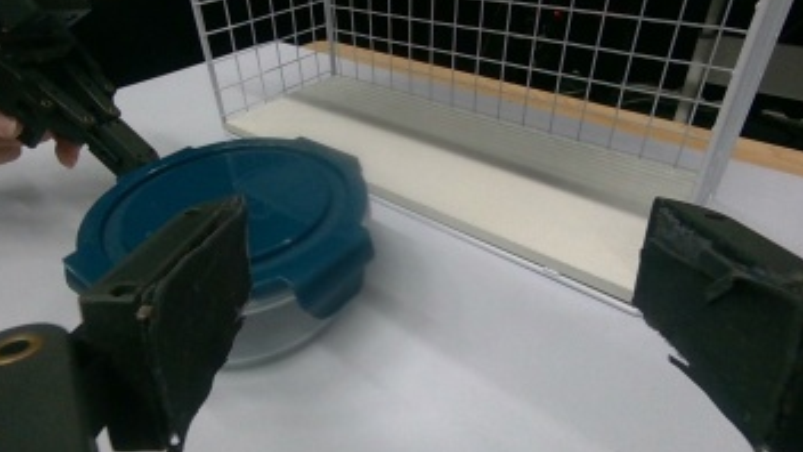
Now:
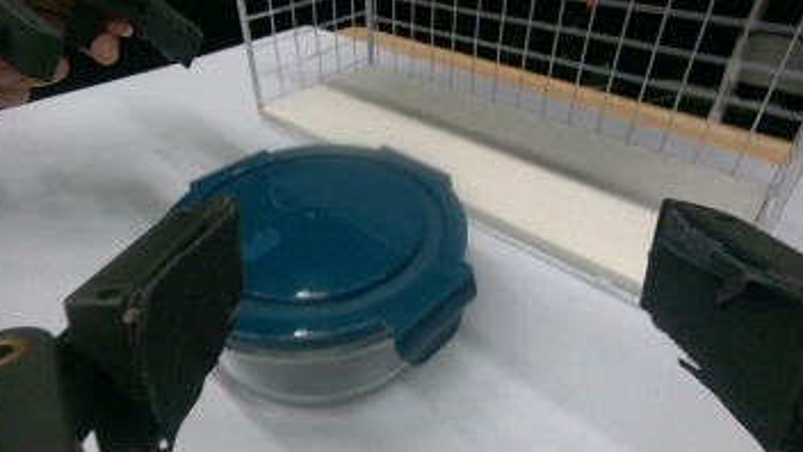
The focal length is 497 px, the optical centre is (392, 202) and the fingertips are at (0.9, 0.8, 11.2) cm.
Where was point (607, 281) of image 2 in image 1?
[555, 271]
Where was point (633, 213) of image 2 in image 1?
[583, 206]
